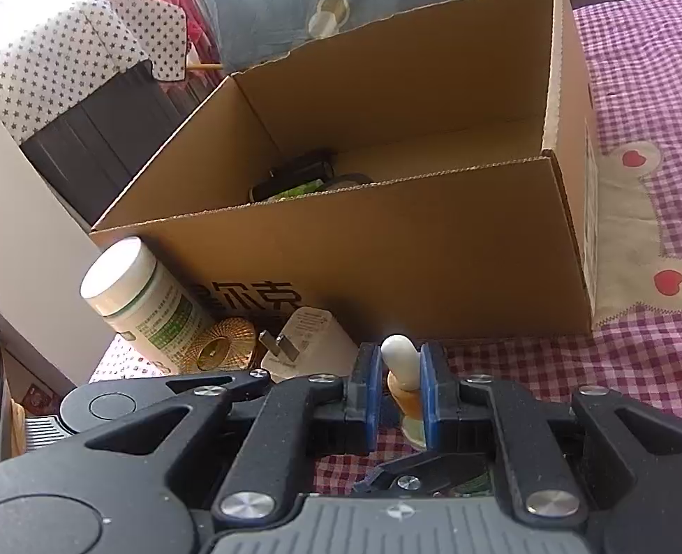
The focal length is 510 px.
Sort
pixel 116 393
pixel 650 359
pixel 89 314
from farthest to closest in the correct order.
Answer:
pixel 89 314, pixel 650 359, pixel 116 393

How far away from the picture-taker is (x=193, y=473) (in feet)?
0.246

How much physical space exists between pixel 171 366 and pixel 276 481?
257mm

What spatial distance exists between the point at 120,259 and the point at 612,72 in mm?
390

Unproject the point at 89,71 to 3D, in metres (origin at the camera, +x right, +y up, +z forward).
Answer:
(-0.625, 0.478, 1.091)

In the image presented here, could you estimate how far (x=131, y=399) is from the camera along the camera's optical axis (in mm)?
171

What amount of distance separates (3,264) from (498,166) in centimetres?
100.8

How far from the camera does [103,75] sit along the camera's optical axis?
1121 millimetres

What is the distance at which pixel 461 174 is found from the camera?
0.179 m

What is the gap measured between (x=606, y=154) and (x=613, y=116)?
4.8 cm

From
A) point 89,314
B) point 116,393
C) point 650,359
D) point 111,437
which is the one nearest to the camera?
point 111,437

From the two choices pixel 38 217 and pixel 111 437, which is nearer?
pixel 111 437

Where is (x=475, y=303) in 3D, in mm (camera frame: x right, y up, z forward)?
(61, -13, 234)

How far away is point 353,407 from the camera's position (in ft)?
0.329

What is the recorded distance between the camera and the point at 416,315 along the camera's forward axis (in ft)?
0.842

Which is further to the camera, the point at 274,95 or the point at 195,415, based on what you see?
the point at 274,95

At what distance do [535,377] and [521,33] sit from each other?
9.26 inches

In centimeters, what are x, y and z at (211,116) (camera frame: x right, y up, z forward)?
(-11.2, 13.3, 41.8)

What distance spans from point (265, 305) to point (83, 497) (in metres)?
0.248

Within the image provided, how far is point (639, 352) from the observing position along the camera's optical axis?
205 mm

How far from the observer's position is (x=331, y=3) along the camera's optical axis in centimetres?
152.7

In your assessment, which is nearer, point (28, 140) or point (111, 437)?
point (111, 437)

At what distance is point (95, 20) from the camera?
1.086 metres
